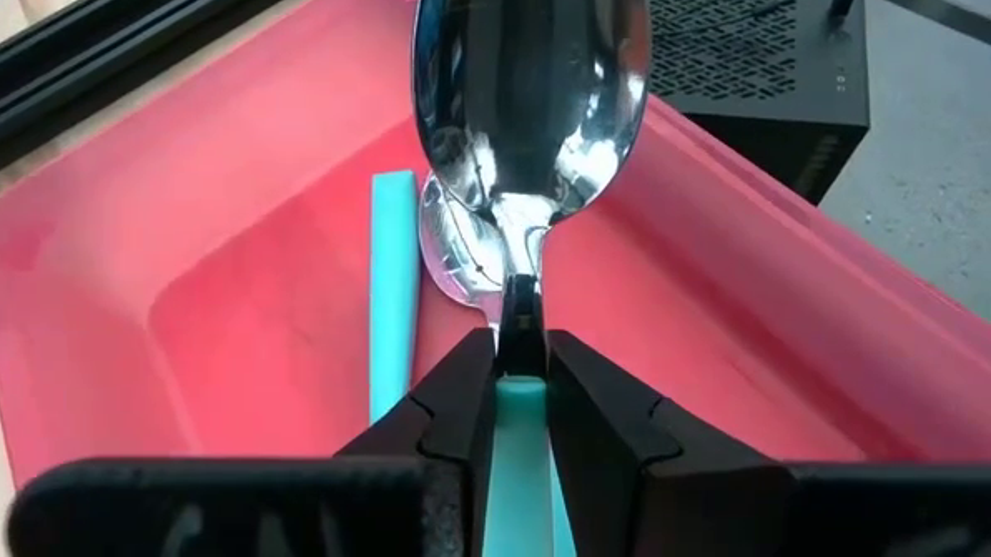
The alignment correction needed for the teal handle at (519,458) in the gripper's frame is 0.00m left and 0.01m down.
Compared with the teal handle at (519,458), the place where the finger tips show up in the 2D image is higher.
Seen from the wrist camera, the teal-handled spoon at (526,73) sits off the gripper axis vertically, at 0.05m up.
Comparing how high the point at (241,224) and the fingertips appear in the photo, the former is higher.
